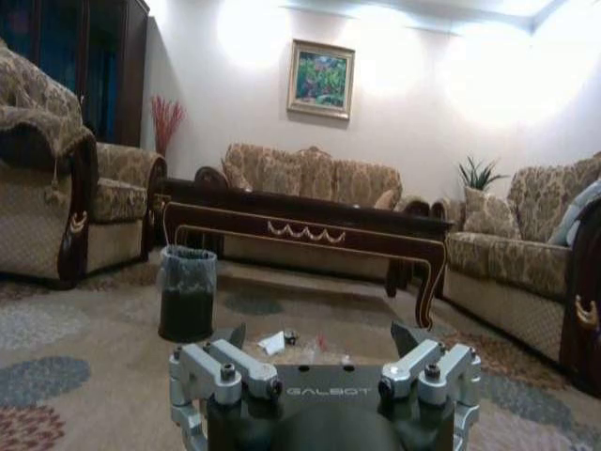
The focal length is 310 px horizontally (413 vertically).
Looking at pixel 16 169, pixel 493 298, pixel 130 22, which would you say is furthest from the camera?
pixel 130 22

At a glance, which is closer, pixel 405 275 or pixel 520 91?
pixel 405 275

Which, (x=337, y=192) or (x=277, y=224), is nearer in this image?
(x=277, y=224)

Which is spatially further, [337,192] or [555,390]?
[337,192]

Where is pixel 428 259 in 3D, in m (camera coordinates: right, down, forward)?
(0.719, 0.126, 1.749)

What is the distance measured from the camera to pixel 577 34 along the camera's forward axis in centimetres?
304.5

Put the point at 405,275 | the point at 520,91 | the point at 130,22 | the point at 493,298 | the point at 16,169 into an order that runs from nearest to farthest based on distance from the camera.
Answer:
the point at 16,169, the point at 493,298, the point at 405,275, the point at 130,22, the point at 520,91

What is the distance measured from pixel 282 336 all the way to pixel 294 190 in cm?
206.2

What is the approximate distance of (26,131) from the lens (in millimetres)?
1370

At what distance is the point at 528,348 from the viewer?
1676 mm

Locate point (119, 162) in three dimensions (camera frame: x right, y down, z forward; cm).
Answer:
(-139.5, -38.9, 228.2)

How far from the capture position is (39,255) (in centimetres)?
150.7

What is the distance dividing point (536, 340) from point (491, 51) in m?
3.174

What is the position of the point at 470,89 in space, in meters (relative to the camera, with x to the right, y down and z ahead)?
(2.045, -1.295, 3.704)

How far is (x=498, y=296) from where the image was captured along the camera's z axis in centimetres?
183.7

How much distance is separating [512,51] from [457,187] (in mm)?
1398

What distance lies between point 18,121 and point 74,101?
1.113m

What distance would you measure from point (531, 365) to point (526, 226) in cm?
119.1

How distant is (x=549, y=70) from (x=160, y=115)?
4.396 meters

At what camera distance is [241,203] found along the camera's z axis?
1732mm

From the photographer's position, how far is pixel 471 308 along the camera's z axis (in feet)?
6.927

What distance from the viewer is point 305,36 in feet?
12.109

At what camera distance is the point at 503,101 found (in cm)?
370.1
